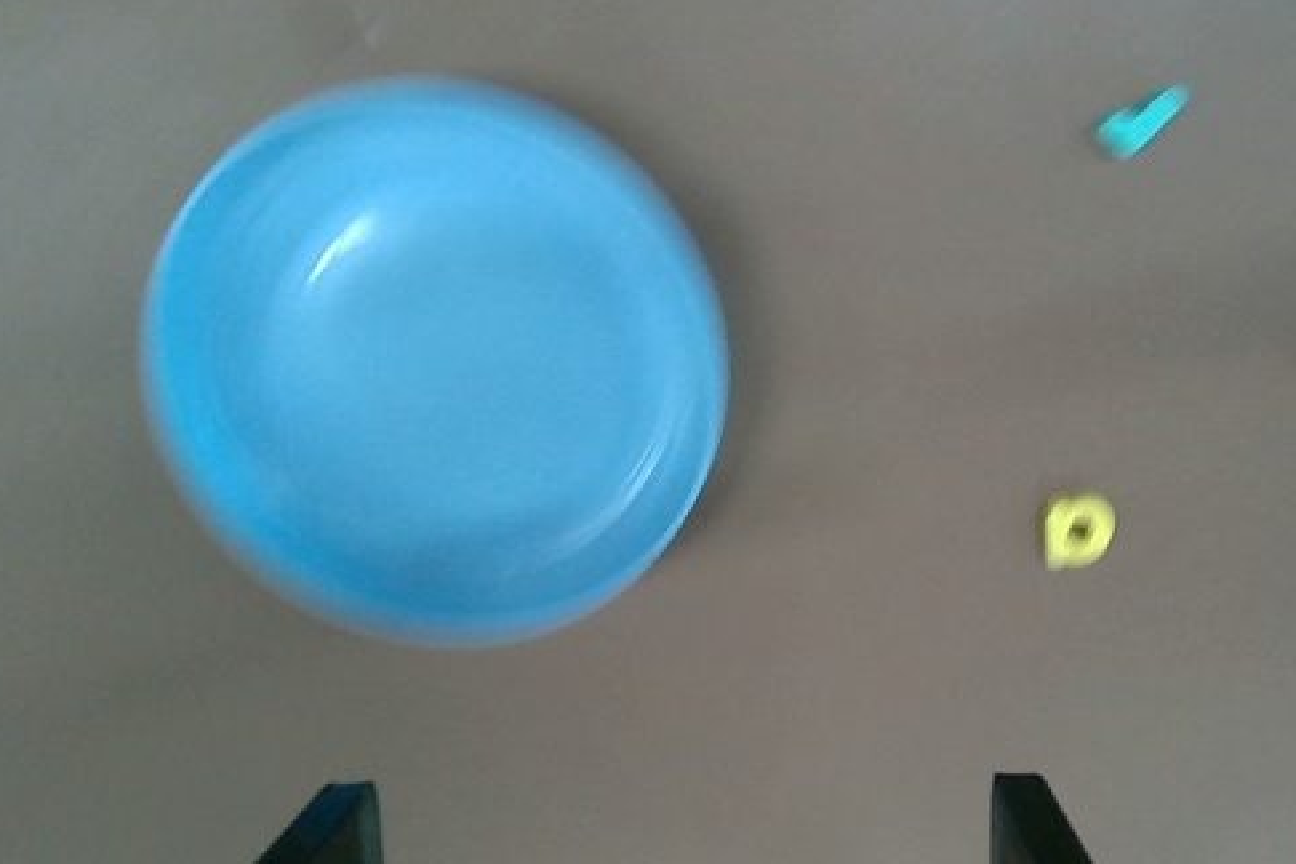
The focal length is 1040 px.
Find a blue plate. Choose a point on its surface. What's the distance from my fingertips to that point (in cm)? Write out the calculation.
Where the fingertips would meet: at (692, 802), depth ≈ 16.4 cm
Blue plate: at (438, 334), depth ≈ 37.2 cm
Forward = object depth - fingertip depth = 37.2 - 16.4 = 20.8 cm
Right of the fingertips ≈ -10.5 cm
Down from the fingertips ≈ -9.0 cm
Distance = √(forward² + right² + down²) = √(20.8² + (-10.5)² + (-9.0)²) = 25.0 cm
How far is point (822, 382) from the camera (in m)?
0.386
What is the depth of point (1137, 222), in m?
0.369
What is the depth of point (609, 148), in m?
0.357
